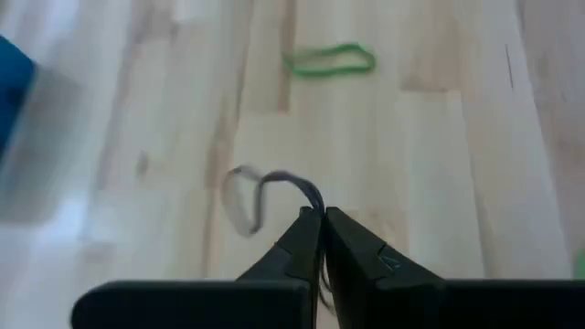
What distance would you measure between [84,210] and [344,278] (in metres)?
0.256

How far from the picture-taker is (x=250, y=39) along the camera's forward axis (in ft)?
0.879

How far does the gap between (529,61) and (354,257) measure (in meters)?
0.233

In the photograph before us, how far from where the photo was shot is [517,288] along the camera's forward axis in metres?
0.035

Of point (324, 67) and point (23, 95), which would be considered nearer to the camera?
point (324, 67)

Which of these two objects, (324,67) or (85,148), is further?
(85,148)

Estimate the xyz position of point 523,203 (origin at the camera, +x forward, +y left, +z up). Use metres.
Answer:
(0.185, -0.144, -0.023)

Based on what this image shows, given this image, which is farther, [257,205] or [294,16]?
[294,16]

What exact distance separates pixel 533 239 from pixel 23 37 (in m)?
0.515

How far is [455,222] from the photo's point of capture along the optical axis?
19.0 cm

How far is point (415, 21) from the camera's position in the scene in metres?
0.241

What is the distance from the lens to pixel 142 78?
27.9 cm

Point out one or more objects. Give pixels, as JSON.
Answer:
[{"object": "thin pale rubber band", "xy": [256, 194]}]

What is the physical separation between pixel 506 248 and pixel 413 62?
145 mm

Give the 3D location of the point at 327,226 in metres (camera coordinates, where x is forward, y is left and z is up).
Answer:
(0.090, -0.010, -0.018)

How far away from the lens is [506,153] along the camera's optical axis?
0.196m

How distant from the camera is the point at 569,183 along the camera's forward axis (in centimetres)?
18.3

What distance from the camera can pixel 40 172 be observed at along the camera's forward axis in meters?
0.269
